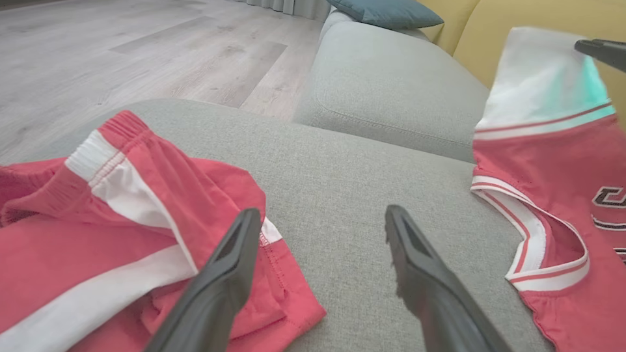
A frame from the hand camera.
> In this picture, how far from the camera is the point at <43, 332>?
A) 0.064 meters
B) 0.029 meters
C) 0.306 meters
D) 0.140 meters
D) 0.140 meters
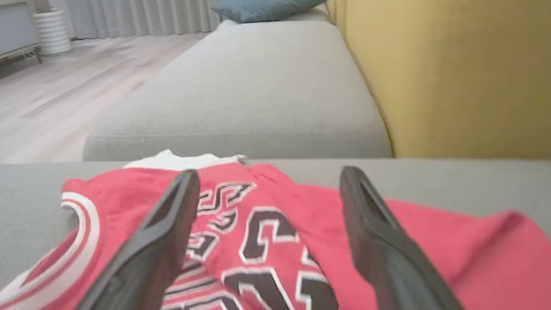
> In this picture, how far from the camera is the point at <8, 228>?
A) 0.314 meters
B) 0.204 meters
A) 0.314 meters
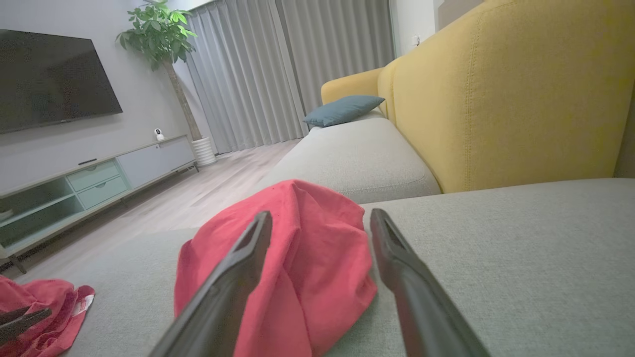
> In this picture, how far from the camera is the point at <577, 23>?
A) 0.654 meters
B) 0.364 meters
B) 0.364 meters
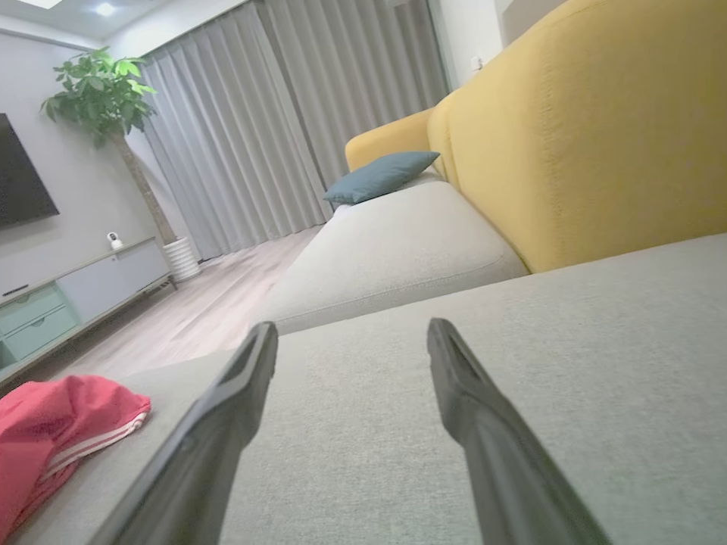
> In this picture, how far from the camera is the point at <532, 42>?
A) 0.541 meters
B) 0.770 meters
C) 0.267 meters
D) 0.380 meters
A) 0.541 meters
